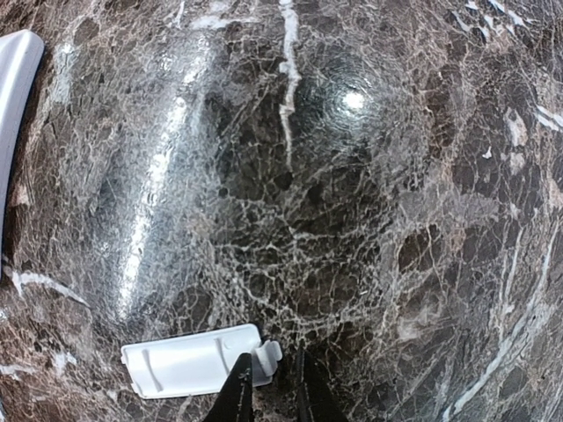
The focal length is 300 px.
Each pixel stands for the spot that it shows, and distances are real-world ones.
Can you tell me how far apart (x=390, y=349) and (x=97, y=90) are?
155mm

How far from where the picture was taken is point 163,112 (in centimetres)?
10.3

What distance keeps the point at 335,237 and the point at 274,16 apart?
0.089 metres

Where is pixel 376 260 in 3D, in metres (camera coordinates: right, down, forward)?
(0.034, 0.016, 0.096)

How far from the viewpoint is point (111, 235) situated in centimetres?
10.3

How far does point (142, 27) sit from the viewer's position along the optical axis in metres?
0.106

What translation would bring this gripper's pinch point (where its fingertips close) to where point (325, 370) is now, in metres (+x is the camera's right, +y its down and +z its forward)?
(0.018, 0.004, 0.002)

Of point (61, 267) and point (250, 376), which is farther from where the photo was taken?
point (61, 267)

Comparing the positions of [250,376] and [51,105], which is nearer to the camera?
[250,376]

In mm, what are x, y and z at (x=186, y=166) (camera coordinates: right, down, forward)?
(-30, -16, 102)

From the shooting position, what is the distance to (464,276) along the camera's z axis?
94 mm

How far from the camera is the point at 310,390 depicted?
68 mm

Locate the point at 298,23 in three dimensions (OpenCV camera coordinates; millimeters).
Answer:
(10, -74, 102)

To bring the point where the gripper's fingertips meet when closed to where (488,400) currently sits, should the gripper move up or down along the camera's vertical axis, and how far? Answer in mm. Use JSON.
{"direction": "down", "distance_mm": 30}

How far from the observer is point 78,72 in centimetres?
10.7

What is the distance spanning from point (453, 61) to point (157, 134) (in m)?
0.121

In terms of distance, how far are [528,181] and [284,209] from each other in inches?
4.04

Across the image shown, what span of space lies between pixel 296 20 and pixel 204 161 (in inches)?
2.61

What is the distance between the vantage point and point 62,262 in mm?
104

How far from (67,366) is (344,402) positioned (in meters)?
0.120

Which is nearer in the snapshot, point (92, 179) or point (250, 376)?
point (250, 376)

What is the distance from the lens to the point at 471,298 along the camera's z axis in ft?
0.306

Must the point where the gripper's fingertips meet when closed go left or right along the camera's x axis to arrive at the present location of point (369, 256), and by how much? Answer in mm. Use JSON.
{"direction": "right", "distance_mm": 32}

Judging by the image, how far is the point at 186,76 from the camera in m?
0.104

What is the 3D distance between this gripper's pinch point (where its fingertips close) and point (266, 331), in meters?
0.012
